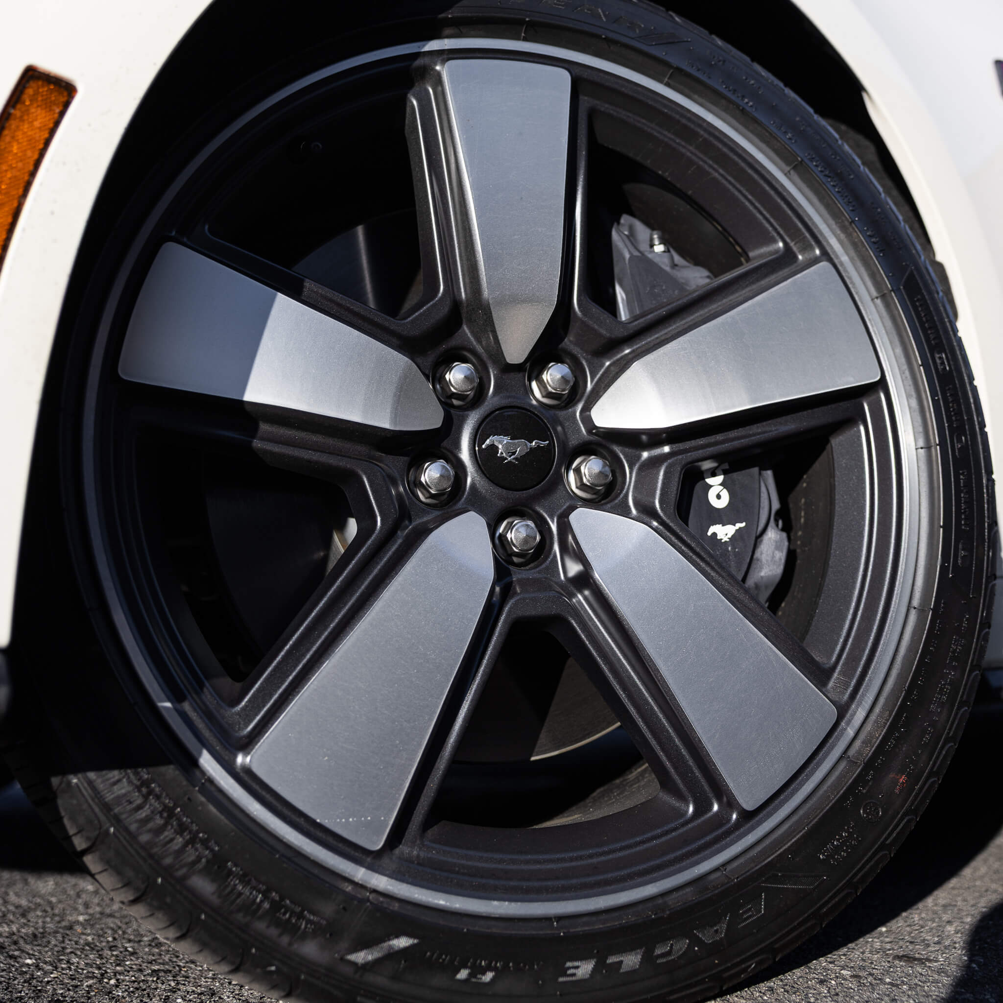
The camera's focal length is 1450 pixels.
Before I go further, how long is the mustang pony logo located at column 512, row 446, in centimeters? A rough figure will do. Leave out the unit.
4

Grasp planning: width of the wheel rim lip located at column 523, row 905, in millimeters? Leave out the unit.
493

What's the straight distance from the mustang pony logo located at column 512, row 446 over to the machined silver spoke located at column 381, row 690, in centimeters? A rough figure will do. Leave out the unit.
17

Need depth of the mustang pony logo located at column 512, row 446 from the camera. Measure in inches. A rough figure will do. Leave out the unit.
34

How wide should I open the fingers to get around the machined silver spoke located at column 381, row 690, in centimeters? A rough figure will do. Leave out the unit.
7

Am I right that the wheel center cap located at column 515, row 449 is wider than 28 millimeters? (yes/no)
yes

